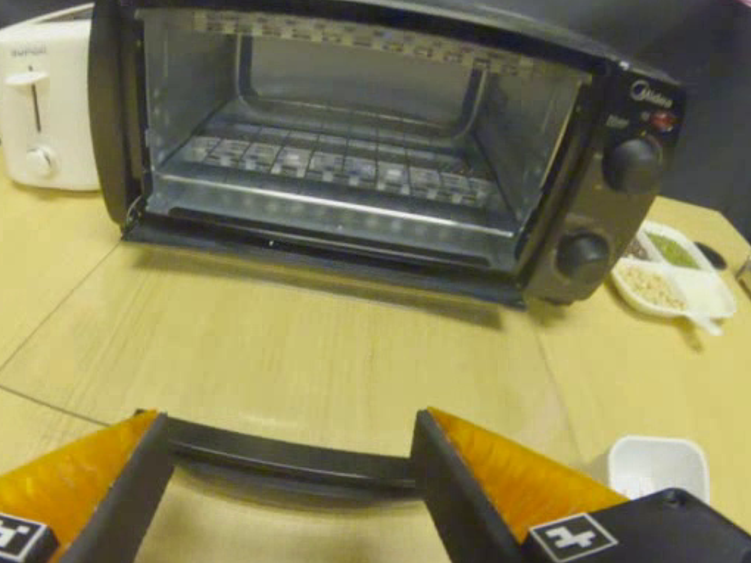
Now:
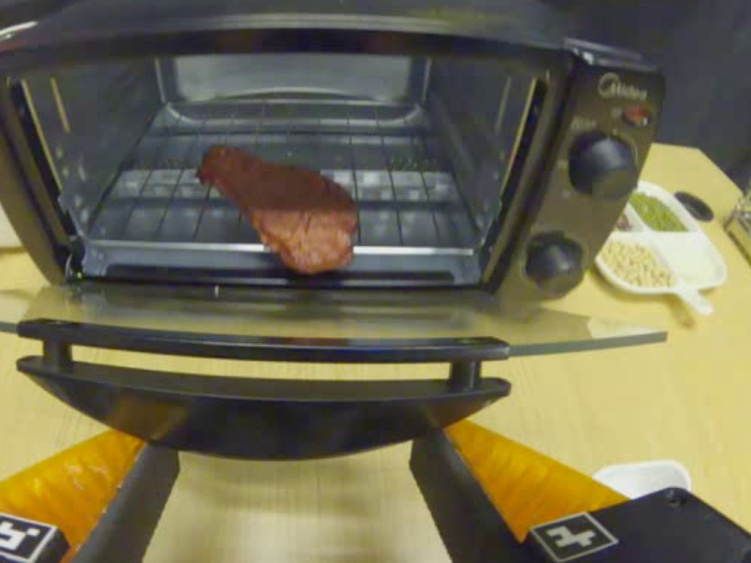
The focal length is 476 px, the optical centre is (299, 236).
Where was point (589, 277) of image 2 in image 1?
[607, 292]
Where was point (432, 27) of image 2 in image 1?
[496, 24]
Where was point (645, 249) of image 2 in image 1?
[662, 278]
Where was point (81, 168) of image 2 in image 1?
[168, 114]
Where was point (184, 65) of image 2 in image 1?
[260, 61]
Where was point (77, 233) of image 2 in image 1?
[150, 168]
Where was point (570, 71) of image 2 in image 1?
[608, 76]
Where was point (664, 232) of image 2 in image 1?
[680, 267]
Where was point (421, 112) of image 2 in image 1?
[468, 135]
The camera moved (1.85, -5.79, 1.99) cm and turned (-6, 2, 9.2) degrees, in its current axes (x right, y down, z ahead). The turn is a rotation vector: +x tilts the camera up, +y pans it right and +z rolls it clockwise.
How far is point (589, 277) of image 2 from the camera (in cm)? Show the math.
Same point in image 1: (607, 292)
Lens distortion: too large to triangulate
Depth by eye ≈ 32.1 cm
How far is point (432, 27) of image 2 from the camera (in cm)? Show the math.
Same point in image 1: (496, 24)
Lens distortion: too large to triangulate
Depth by eye ≈ 16.8 cm
